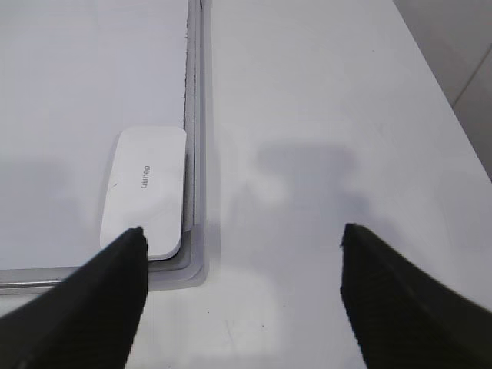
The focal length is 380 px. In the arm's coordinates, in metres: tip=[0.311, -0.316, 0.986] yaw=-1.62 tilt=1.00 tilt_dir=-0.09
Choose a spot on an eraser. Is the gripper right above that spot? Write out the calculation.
Eraser: at (147, 188)
Spot straight below the gripper: (221, 344)
Error right in the picture ≈ -0.065 m
Error up in the picture ≈ 0.111 m
Picture right, in the arm's axes = (cos(yaw), sin(yaw)) = (cos(-1.62), sin(-1.62)) = (-0.049, -0.999)
Picture up, in the arm's axes = (-sin(yaw), cos(yaw)) = (0.999, -0.049)
Move = error right · picture right + error up · picture up = -0.065 · (-0.049, -0.999) + 0.111 · (0.999, -0.049) = (0.114, 0.059) m
Goal = tip + move = (0.311, -0.316) + (0.114, 0.059) = (0.425, -0.257) m
Distance to move = √(0.114² + 0.059²) = 0.128 m
Lined up (within 0.02 m)? 0.128 ≥ 0.02, so no
